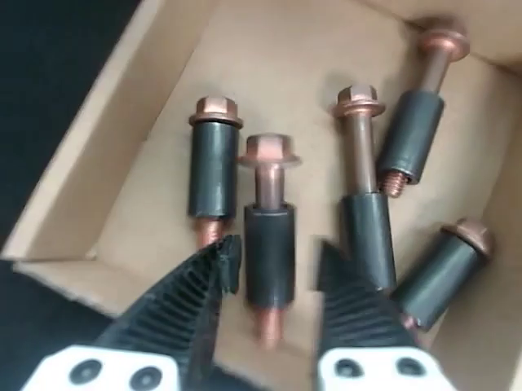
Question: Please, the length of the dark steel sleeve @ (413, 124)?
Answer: About 3.2 cm

